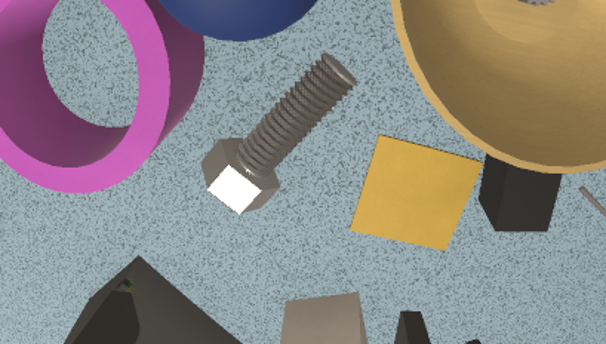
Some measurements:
Depth of the tile at (x=414, y=193) from the viewer? I need it in mm. No need to be exact. Spell it out.

Two hundred twenty-three millimetres.

What's the z-distance of the spot at (x=577, y=54) from the camera? I need it in mm. No need to be exact. Spell it out.

One hundred seventy-nine millimetres.

What's the 3D distance the bolt at (x=273, y=138) to the spot at (x=593, y=273)? I need it in mm. No need to be exact. Spell it out.

Two hundred twelve millimetres.

